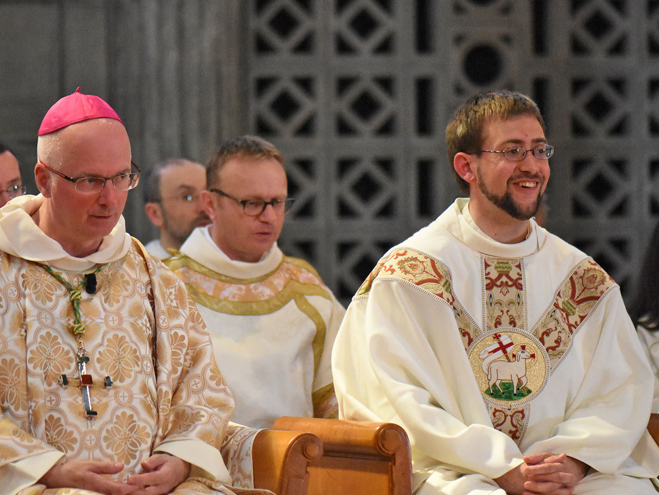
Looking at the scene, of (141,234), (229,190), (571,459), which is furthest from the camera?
(141,234)

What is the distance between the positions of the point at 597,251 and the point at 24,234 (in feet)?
25.1

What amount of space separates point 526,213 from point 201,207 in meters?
4.12

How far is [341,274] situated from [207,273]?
4327 mm

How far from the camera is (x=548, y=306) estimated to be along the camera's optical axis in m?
7.23

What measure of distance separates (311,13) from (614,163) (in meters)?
2.32

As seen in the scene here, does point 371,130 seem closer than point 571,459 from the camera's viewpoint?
No

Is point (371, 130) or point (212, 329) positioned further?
point (371, 130)

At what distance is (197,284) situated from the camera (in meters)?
8.61

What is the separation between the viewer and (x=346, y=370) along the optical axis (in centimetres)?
742

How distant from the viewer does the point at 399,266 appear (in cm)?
720

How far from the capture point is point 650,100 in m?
13.5

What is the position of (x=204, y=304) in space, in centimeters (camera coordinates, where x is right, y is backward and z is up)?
(-53, -851, -24)

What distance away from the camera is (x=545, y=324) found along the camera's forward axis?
7.17 meters

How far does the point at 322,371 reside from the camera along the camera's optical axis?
8453 mm

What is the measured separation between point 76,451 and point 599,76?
7.98 meters

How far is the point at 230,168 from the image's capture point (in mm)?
8474

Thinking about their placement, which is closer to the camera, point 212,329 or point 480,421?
point 480,421

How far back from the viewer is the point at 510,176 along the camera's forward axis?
7051mm

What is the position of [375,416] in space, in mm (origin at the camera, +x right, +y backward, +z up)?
(158, -6927, -580)

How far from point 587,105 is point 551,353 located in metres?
6.91

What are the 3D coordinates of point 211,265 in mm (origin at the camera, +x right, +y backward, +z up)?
(-505, -8637, -75)

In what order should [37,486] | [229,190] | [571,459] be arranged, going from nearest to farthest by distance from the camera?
[37,486] < [571,459] < [229,190]
